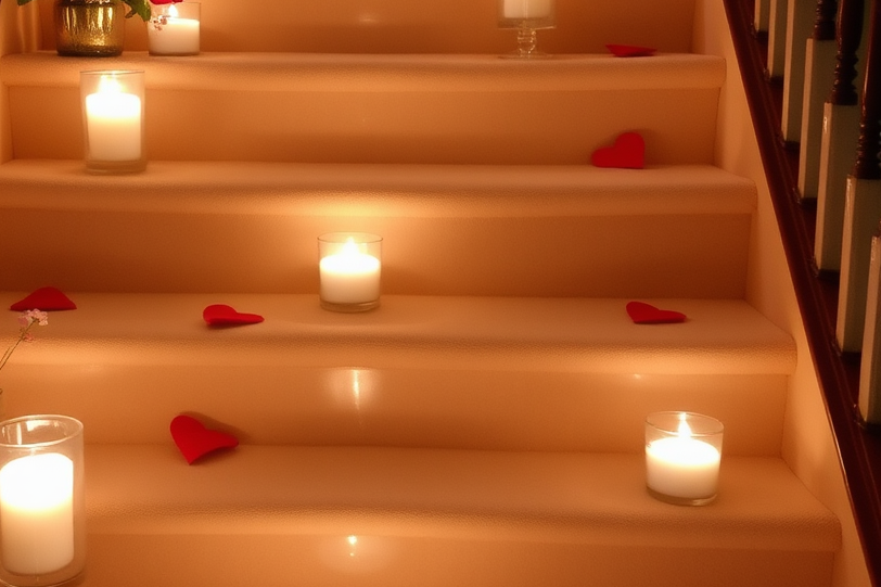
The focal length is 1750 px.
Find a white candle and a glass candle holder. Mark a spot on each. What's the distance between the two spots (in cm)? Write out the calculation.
White candle: at (37, 513), depth: about 163.8 cm
Glass candle holder: at (36, 535), depth: about 164.2 cm
Difference across the image: about 2.2 cm
Depth difference = 164.2 - 163.8 = 0.4 cm
Distance = sqrt(difference across the image^2 + depth difference^2) = sqrt(2.2^2 + 0.4^2) = 2.2 cm
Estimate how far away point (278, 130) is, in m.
2.257
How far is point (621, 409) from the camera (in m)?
1.926
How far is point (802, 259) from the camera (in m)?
1.911
